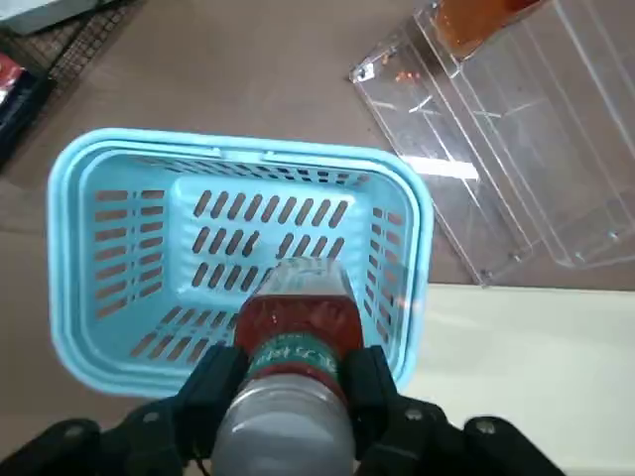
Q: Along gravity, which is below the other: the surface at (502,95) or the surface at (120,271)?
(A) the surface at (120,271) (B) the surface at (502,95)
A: (B) the surface at (502,95)
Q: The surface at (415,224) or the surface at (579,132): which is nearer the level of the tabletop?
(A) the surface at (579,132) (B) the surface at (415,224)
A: (A) the surface at (579,132)
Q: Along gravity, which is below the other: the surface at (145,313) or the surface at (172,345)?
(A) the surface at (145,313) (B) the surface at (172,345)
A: (A) the surface at (145,313)
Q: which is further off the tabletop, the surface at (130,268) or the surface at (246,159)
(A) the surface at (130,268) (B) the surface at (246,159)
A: (B) the surface at (246,159)
